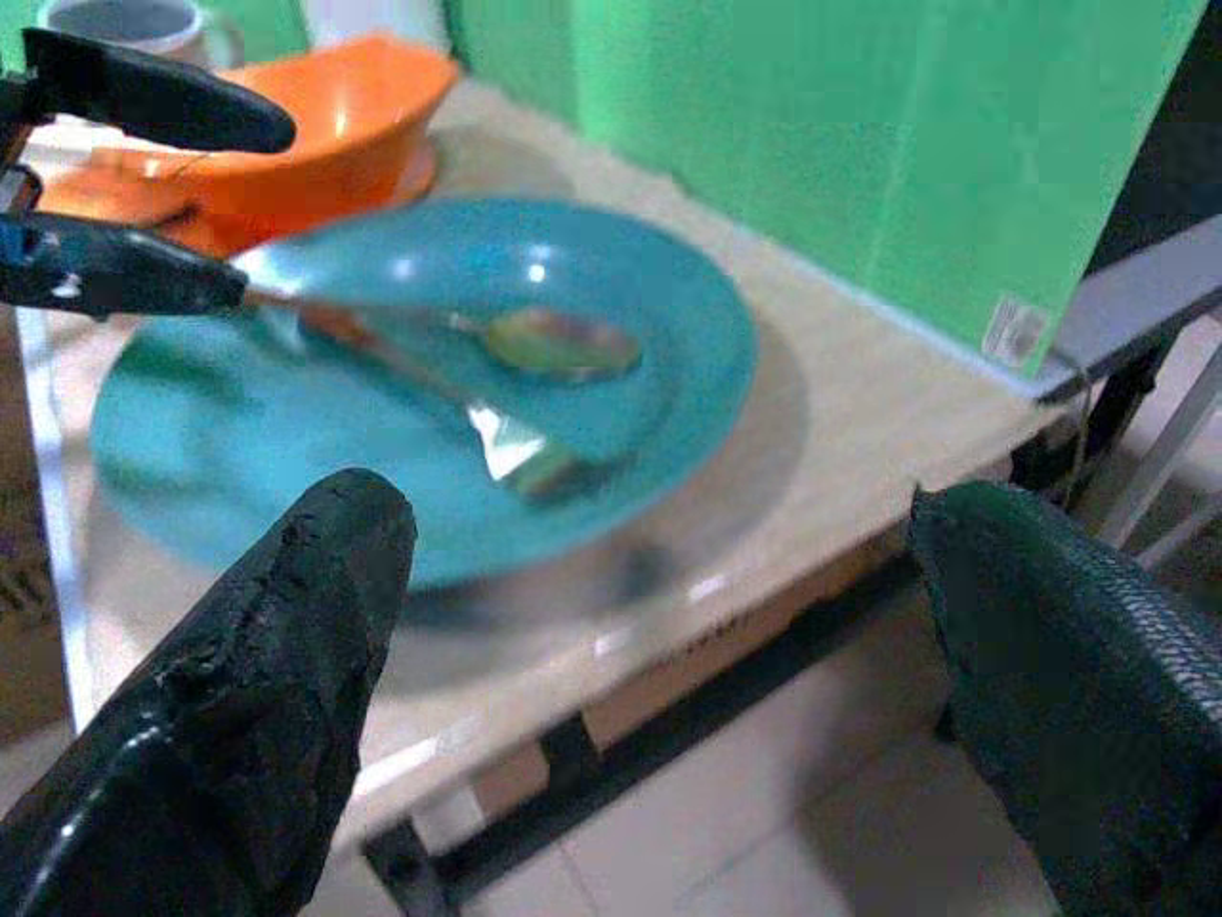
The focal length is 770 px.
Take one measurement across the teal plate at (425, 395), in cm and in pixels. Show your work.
Actual size ≈ 21.5 cm
Opposite edges: (99, 470), (749, 322)
Size in the image = √((749 - 99)² + (470 - 322)²) = 667 px
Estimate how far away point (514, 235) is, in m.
0.335
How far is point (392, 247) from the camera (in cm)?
33.8
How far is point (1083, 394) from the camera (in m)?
0.296
